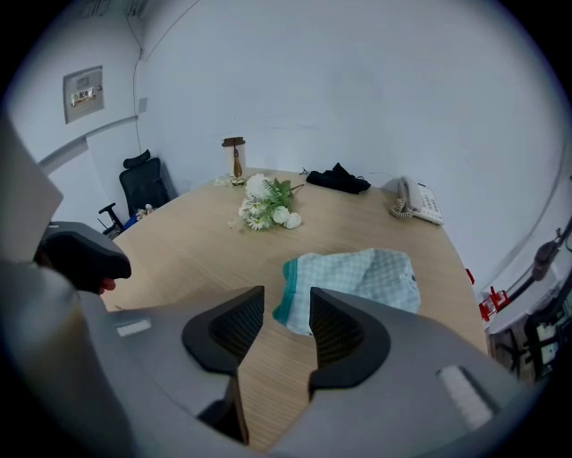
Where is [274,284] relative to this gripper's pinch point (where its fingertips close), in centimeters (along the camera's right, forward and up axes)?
(-1.1, 9.8, -4.4)

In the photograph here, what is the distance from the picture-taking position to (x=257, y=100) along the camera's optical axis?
1.674ft

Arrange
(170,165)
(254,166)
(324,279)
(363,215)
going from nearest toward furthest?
(324,279) < (363,215) < (254,166) < (170,165)

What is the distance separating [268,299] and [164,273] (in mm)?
214

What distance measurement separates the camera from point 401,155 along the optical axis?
0.41m

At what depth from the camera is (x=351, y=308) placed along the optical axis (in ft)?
0.22

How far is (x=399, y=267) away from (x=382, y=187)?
525 millimetres

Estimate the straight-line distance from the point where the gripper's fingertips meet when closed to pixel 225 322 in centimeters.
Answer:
5.6

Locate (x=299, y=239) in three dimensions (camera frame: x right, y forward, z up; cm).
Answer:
(2.9, 28.7, -3.2)

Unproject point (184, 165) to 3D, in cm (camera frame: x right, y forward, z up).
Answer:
(-90.5, 98.6, 52.9)

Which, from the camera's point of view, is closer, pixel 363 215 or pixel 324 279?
pixel 324 279

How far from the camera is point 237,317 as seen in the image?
0.214 ft

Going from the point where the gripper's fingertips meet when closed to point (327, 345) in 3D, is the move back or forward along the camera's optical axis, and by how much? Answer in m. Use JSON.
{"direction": "back", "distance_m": 0.035}

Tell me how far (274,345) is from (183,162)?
4.644 ft

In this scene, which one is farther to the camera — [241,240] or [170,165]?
[170,165]

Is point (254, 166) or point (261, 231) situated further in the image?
point (254, 166)

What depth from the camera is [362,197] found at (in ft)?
1.49

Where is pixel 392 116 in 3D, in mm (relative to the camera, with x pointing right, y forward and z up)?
(405, 350, 409)

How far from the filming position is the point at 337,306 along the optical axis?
71 millimetres

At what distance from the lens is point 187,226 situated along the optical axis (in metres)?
0.32

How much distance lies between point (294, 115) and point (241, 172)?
1.138 ft

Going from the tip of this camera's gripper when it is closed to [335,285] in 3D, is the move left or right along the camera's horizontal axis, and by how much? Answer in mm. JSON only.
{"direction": "right", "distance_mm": 69}

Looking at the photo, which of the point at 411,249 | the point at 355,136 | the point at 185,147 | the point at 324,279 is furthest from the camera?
the point at 185,147

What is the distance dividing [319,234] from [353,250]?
0.263ft

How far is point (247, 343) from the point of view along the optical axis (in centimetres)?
7.0

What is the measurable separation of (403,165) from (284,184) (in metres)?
0.52

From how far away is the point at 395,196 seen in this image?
468 millimetres
